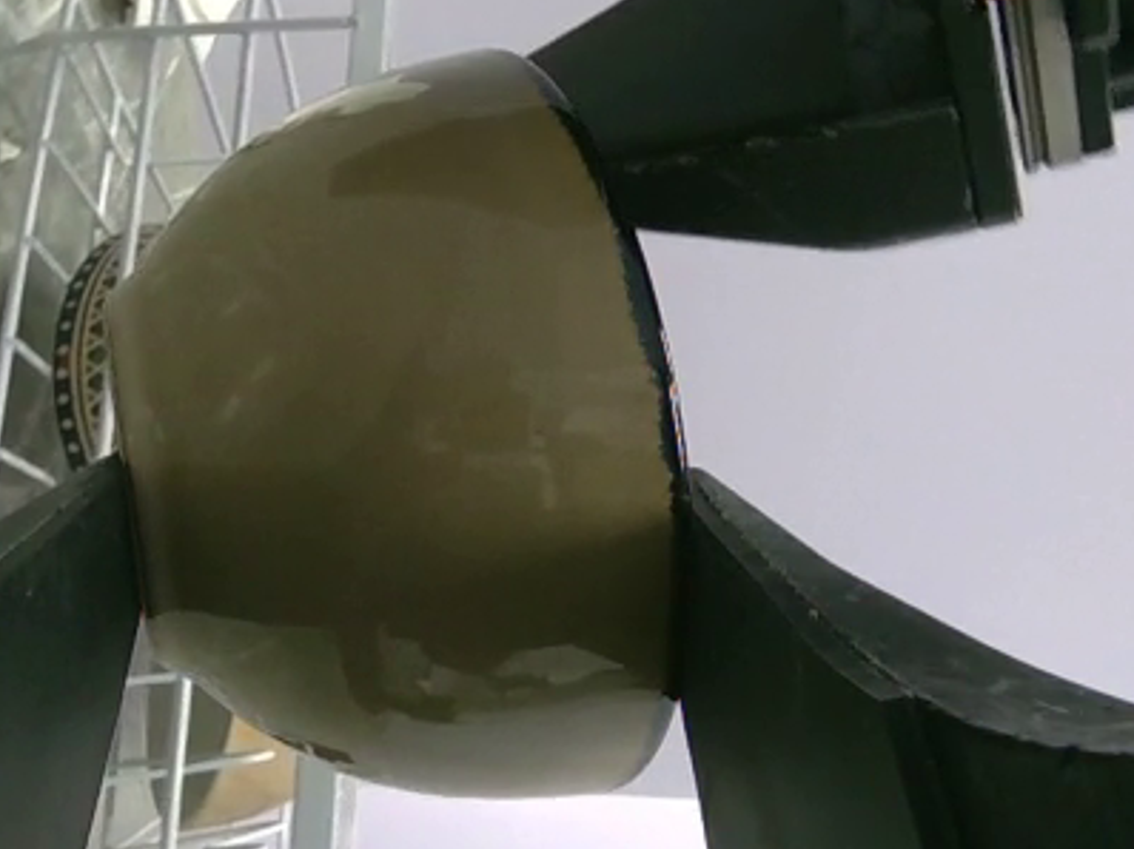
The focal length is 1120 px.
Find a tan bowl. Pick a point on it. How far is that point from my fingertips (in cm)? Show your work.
Where the fingertips would meet: at (400, 486), depth ≈ 14.9 cm
Tan bowl: at (403, 451), depth ≈ 12.9 cm
Ahead = object depth - fingertip depth = 12.9 - 14.9 = -2.0 cm
Right of the fingertips ≈ 0.1 cm
Down from the fingertips ≈ -0.6 cm
Distance = √(ahead² + right² + down²) = √((-2.0)² + 0.1² + (-0.6)²) = 2.1 cm
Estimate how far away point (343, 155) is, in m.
0.141
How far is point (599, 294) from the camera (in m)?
0.127
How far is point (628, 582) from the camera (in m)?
0.128
